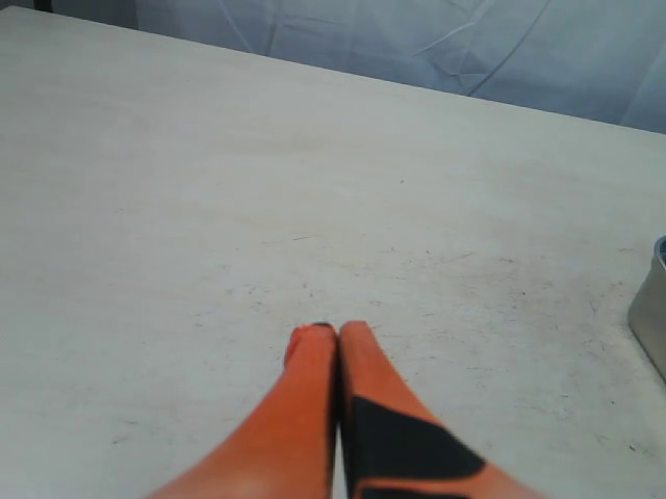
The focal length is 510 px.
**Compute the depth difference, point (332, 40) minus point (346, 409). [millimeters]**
600

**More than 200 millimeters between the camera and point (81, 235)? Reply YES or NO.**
YES

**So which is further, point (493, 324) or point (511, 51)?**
point (511, 51)

